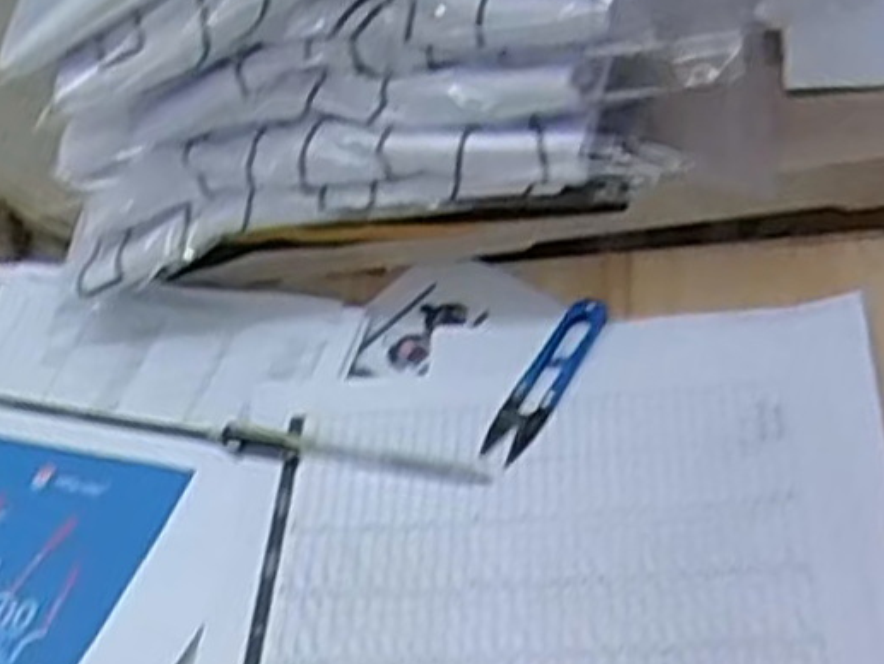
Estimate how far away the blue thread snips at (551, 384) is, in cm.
59.0
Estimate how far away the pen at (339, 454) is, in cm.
57.2
